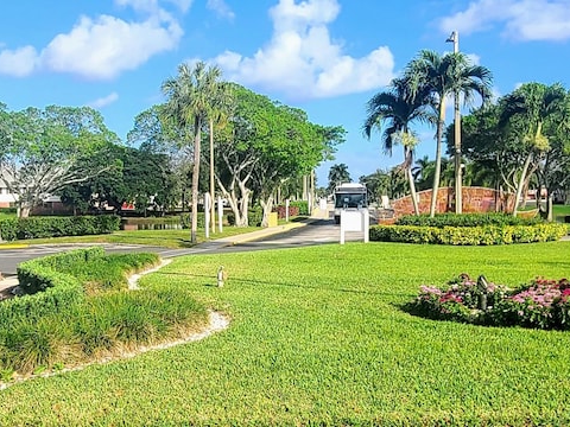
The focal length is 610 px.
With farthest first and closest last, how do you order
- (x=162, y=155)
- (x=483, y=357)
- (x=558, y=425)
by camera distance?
1. (x=162, y=155)
2. (x=483, y=357)
3. (x=558, y=425)

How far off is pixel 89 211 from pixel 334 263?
4814 cm

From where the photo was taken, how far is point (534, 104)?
1136 inches

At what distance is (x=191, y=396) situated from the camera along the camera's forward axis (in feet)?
16.9

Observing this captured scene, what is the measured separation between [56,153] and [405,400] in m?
45.2

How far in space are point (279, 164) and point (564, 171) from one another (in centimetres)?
2335

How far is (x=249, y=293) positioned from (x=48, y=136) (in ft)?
126

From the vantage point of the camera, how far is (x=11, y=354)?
20.8 feet

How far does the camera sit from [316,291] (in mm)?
10767

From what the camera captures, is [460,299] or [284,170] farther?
[284,170]

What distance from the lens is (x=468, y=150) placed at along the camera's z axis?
158ft

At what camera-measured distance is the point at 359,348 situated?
6563 millimetres

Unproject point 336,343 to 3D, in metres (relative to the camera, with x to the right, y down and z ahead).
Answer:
(0.58, 1.46, 6.82)

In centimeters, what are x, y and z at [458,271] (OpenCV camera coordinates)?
(380, 126, 1312)

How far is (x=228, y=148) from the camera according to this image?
42.3m

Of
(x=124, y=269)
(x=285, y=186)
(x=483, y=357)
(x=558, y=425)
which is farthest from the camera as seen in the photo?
(x=285, y=186)

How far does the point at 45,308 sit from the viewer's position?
26.2 feet

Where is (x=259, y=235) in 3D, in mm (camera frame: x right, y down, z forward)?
(-1384, 1200, 33413)

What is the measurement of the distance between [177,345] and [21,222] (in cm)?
3086

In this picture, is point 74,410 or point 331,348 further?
point 331,348

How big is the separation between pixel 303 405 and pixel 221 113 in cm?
2458

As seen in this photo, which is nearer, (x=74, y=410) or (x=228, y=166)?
(x=74, y=410)

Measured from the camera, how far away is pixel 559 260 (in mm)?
15365
